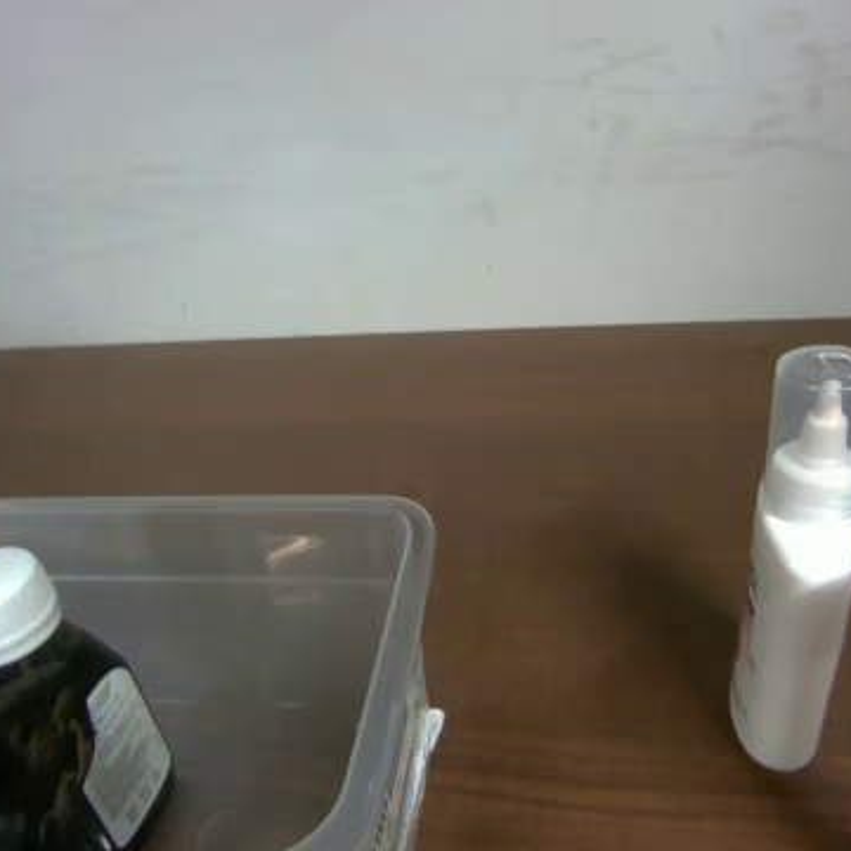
### If I tell someone standing where the camera is to look left of the dark bottle seen at (24, 637) to find the translucent white bottle seen at (833, 379), is that correct advice?
no

### Which way in the image should the translucent white bottle seen at (833, 379) be dragged so it ends up nearer the dark bottle seen at (24, 637), left or right?
left

